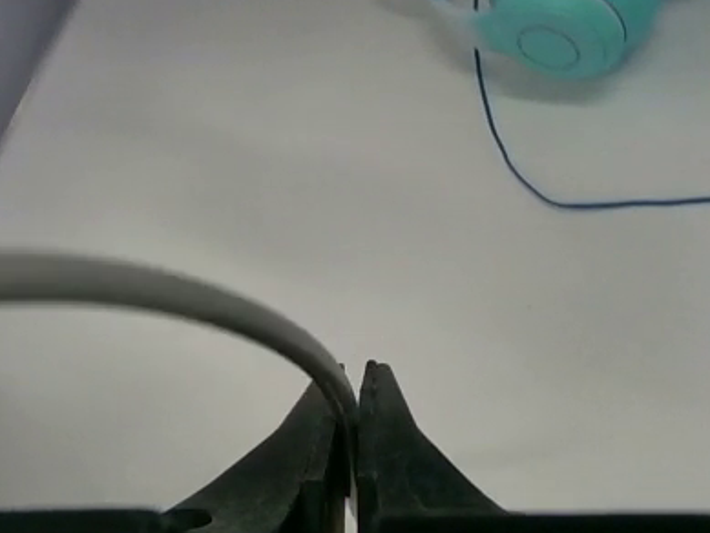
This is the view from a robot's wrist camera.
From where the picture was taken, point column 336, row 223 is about 44 centimeters away.
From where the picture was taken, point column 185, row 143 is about 54 centimeters away.
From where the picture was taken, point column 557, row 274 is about 36 centimeters away.
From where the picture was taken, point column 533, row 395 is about 35 centimeters away.
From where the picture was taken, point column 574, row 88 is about 39 centimeters away.
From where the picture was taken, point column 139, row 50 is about 60 centimeters away.
